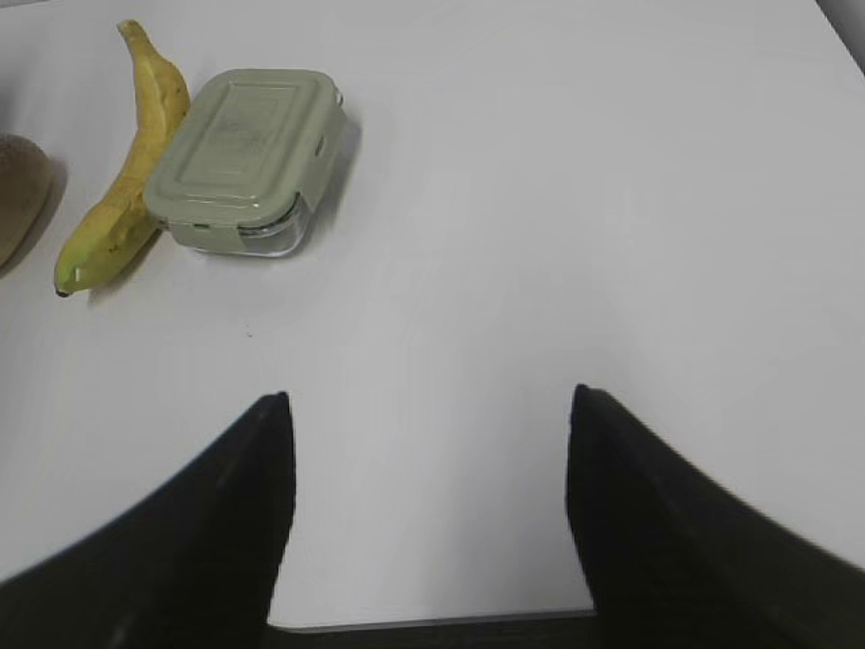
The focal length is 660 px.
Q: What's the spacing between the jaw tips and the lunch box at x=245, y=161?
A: Around 34 cm to the lunch box at x=245, y=161.
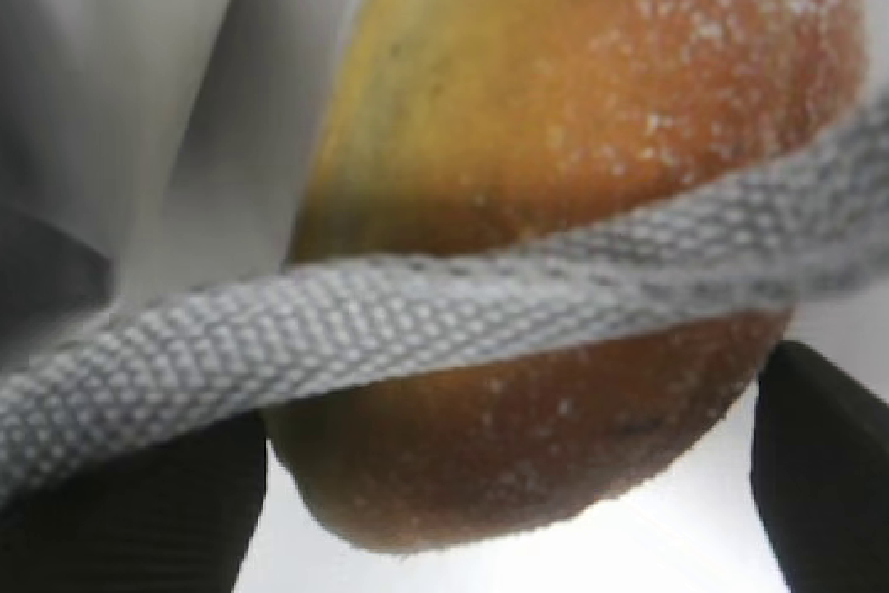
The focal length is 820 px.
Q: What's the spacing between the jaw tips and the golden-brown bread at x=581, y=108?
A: Around 6 cm to the golden-brown bread at x=581, y=108.
